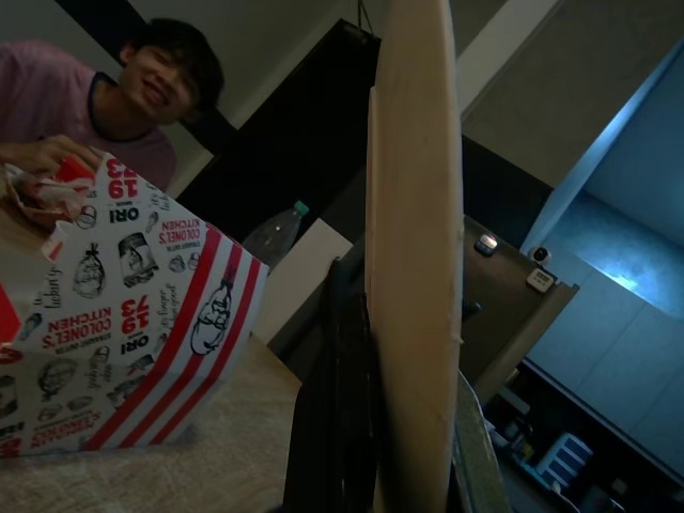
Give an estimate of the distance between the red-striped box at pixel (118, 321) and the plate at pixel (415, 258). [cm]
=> roughly 24.1 cm
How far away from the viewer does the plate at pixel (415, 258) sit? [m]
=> I'd say 0.066 m.
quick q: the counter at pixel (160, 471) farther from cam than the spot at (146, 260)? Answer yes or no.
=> yes
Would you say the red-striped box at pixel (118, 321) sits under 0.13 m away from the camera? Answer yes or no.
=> no
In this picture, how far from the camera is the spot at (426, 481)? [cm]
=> Roughly 6.3 cm.
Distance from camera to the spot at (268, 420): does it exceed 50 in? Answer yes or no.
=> no
